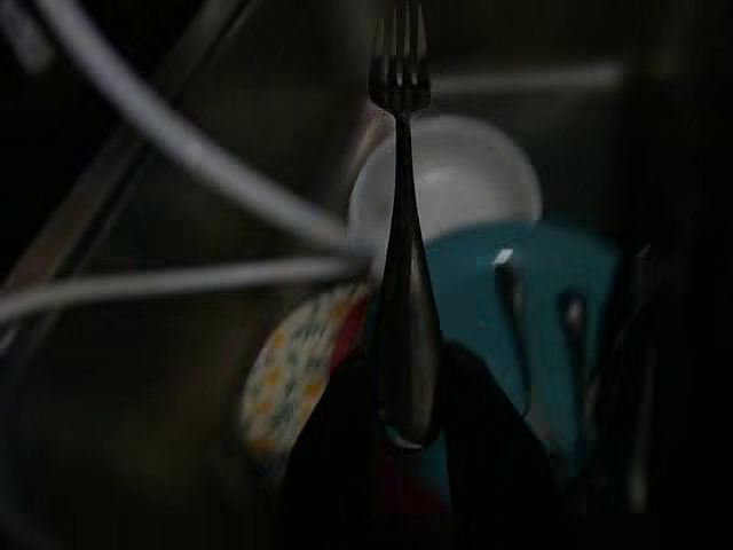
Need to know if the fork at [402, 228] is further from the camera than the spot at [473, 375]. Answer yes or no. yes
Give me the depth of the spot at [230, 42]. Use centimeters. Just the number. 33.3
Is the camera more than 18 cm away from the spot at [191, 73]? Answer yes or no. yes
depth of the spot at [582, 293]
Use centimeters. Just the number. 29.5
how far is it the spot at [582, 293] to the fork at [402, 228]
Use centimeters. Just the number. 22.1
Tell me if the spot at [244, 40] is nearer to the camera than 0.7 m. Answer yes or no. yes
